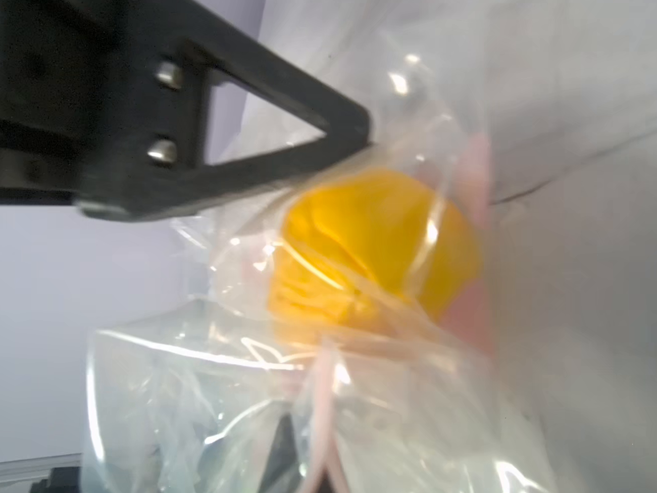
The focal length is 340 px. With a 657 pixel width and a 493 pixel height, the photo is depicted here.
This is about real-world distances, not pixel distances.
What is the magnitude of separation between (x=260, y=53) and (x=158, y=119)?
3.8cm

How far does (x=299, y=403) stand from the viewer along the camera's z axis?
0.123 metres

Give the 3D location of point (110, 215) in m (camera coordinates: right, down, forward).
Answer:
(-0.070, -0.009, 0.103)

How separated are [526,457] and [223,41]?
0.481ft

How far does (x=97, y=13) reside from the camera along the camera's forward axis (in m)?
0.088

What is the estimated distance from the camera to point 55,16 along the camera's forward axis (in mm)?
83

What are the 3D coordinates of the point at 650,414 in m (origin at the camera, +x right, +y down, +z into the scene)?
(0.073, 0.036, 0.085)

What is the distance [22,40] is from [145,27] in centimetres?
3.2

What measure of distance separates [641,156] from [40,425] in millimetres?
768

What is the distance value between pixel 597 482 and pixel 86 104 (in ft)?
0.554

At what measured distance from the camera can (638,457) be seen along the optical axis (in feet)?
0.282

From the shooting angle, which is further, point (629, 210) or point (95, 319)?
point (95, 319)

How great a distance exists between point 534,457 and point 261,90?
0.130 metres

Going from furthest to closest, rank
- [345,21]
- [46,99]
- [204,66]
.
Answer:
[345,21] > [204,66] > [46,99]

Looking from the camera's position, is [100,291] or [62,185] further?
[100,291]

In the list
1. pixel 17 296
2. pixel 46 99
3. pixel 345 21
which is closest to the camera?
pixel 46 99

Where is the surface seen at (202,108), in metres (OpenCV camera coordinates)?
(-0.043, -0.044, 0.112)

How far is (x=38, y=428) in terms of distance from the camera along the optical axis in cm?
53.0

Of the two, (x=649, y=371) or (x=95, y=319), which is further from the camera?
(x=95, y=319)

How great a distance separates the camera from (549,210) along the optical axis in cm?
10.5

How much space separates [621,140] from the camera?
3.62 inches

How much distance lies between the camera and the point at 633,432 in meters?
0.087

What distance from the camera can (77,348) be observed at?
51.8 centimetres
